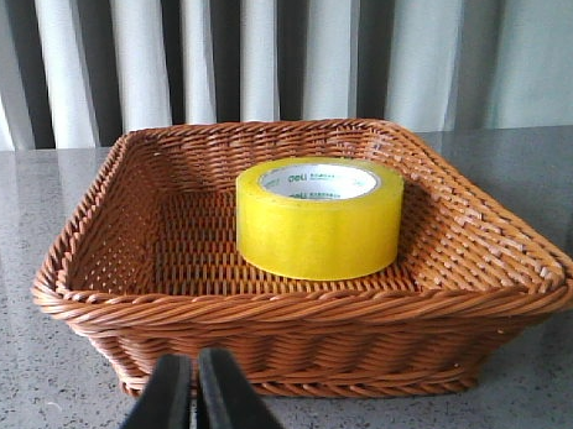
(1) To grasp the tape, what opening width is needed? Tell me briefly.
Solution: About 105 mm across.
(2) For this image, determine the depth of the tape. Tell me briefly.
Solution: Around 362 mm.
